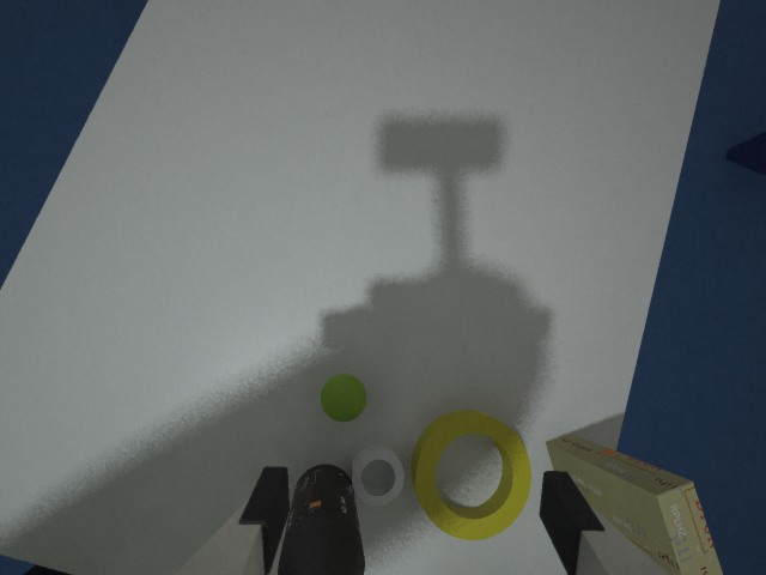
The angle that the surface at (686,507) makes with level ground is 0°.
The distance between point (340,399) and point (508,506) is 19 centimetres.
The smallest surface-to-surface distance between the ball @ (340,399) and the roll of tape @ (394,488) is 3 centimetres.
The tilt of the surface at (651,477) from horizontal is 90°.
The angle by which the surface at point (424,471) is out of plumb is 90°.
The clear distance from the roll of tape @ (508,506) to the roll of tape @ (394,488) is 1 centimetre.
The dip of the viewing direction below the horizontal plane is 80°.
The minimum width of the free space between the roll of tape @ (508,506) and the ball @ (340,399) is 7 centimetres.
